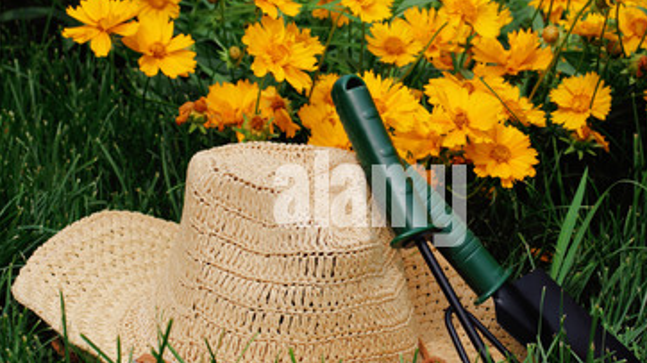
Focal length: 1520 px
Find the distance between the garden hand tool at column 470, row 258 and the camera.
101.7 centimeters.
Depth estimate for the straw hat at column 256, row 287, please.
99.1 centimeters.
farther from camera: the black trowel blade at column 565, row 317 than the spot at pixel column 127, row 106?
No.
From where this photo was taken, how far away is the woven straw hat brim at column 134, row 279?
111.9 centimeters.
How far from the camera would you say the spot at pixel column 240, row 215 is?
100.1 centimeters.
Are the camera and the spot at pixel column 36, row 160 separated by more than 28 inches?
Yes.
